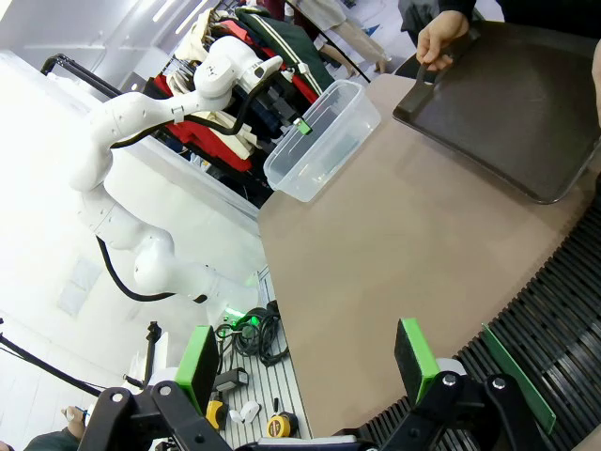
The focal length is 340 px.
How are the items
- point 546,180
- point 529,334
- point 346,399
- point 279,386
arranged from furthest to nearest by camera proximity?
point 279,386 → point 346,399 → point 546,180 → point 529,334

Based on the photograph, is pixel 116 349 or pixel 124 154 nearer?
pixel 124 154

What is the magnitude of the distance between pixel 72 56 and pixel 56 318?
2.573 m

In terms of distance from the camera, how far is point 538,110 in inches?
15.41

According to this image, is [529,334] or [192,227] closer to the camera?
[529,334]

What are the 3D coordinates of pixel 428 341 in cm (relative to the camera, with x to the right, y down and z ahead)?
(16.5, 14.1, 40.2)

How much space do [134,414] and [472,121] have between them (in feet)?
1.924

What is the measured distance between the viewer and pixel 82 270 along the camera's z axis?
2.018m

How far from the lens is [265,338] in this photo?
0.903 metres

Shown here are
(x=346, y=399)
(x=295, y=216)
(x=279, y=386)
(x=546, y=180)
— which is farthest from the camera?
(x=295, y=216)

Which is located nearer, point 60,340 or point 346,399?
point 346,399

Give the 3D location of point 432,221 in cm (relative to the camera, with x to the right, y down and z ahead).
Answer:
(20.8, -1.7, 51.0)

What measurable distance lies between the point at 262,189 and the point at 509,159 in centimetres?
231.7

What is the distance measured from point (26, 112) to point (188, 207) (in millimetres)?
1197

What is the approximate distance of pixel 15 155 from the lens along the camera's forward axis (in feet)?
4.800

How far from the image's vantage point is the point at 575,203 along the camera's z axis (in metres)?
0.324

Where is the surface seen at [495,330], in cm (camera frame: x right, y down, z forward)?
(22.2, 11.2, 33.3)

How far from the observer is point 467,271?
414mm

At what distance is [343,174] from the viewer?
805 mm

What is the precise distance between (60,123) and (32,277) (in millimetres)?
1154

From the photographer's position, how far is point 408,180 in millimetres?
606

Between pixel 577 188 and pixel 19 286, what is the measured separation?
2.898 meters

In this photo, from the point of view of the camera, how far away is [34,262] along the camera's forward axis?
1.833 meters
